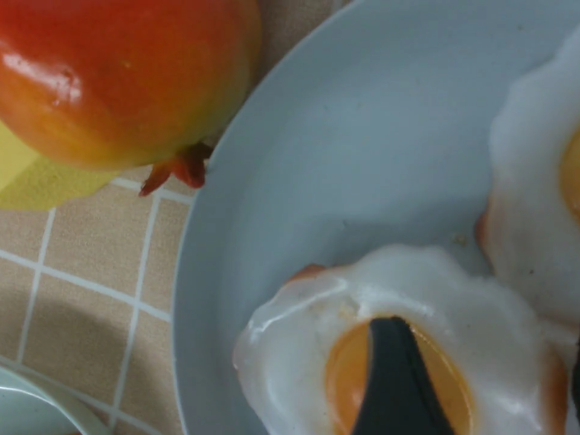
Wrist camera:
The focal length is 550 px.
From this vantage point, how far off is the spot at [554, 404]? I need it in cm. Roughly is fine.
12 centimetres

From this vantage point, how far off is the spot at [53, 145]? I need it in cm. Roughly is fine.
14 centimetres

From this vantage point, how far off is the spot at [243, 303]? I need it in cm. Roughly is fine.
17 centimetres

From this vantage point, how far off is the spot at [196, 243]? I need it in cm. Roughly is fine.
17 centimetres

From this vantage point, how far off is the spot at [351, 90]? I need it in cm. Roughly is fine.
16 centimetres

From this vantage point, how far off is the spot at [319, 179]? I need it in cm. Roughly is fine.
16 centimetres

